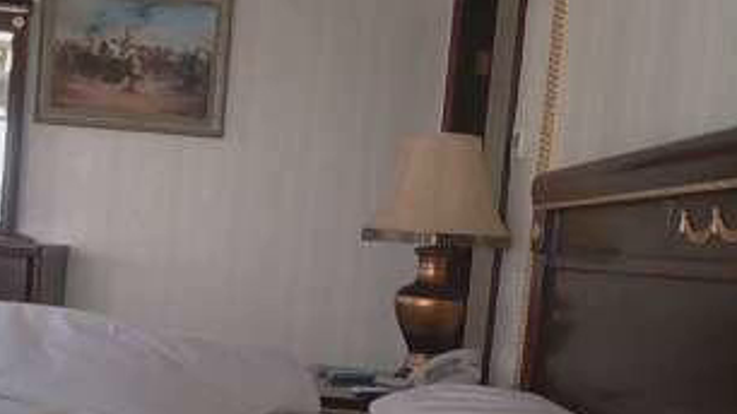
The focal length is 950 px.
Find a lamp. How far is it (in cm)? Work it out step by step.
Pixel: (439, 208)
Endpoints: (406, 139), (463, 325)
Apparent size = sqrt((463 - 406)^2 + (325 - 139)^2) = 195 px
True size ≈ 55.7 cm
Depth = focal length * true size / apparent size = 950 * 55.7 / 195 = 271.4 cm
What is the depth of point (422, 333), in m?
2.70
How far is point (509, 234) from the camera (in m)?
2.64
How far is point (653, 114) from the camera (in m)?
1.75
